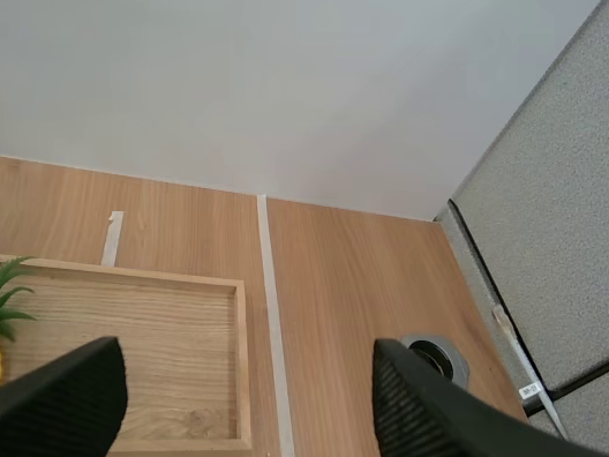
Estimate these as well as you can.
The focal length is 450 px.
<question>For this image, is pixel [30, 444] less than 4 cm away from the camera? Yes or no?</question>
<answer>No.</answer>
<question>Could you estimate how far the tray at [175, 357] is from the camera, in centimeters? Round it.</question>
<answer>The z-distance from the camera to the tray at [175, 357] is 38 cm.</answer>
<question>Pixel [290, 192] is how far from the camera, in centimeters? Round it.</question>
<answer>The distance from the camera to pixel [290, 192] is 57 cm.</answer>
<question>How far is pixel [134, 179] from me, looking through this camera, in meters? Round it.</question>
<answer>The depth of pixel [134, 179] is 0.52 m.</answer>
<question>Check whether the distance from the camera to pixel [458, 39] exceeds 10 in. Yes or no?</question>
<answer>Yes.</answer>
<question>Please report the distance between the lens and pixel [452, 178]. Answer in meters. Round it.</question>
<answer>The distance from the camera to pixel [452, 178] is 0.60 m.</answer>
